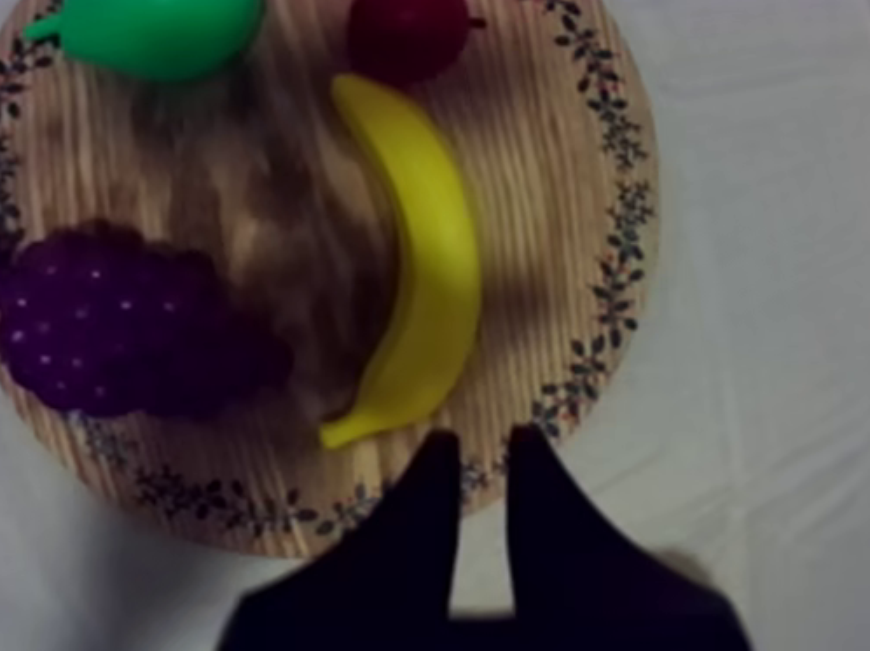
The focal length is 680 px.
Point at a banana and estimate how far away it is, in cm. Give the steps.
Pixel: (427, 342)
Edges: (398, 427), (410, 99)
Span in the image = √((410 − 398)² + (427 − 99)²) = 328 px
Physical span ≈ 12.6 cm
Depth = focal length × physical span / span in the image = 680 × 12.6 / 328 = 26.1 cm
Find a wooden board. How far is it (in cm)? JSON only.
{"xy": [215, 161], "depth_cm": 24.3}
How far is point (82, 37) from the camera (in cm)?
18.9
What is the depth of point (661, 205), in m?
0.32
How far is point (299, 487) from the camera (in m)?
0.26
